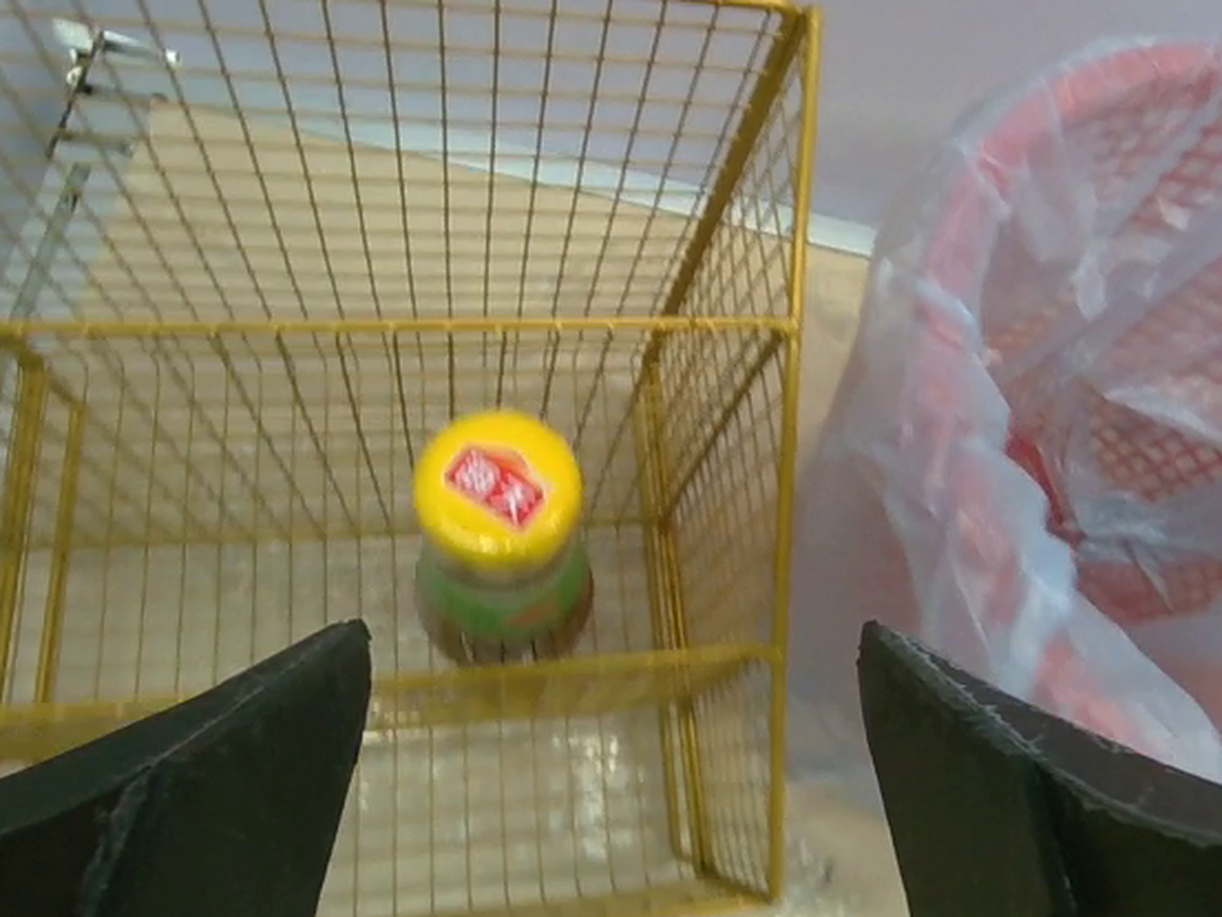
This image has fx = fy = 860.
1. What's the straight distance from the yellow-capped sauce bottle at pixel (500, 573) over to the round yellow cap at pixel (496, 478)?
2.0cm.
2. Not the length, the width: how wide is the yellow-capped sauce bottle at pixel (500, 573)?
3.2cm.
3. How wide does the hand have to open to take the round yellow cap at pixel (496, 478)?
3.4cm.
